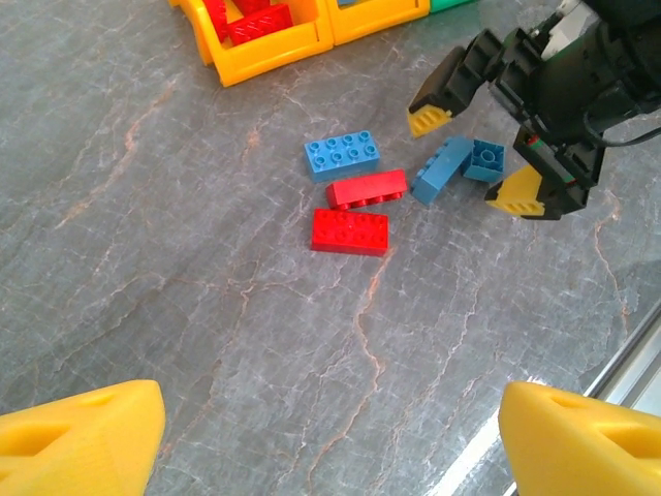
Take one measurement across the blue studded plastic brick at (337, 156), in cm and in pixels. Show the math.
Physical size ≈ 6.6 cm
Edge pixels: (307, 163), (377, 148)
Size in pixels = √((377 − 307)² + (163 − 148)²) = 72 px
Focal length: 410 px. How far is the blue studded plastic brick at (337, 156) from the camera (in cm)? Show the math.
Distance from the camera = focal length × physical size / size in pixels = 410 × 6.6 / 72 = 37.6 cm
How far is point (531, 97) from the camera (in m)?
0.259
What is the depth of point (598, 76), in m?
0.223
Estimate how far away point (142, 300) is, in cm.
32.2
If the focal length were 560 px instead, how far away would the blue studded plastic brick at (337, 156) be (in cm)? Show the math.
Distance from the camera = focal length × physical size / size in pixels = 560 × 6.6 / 72 = 51.3 cm
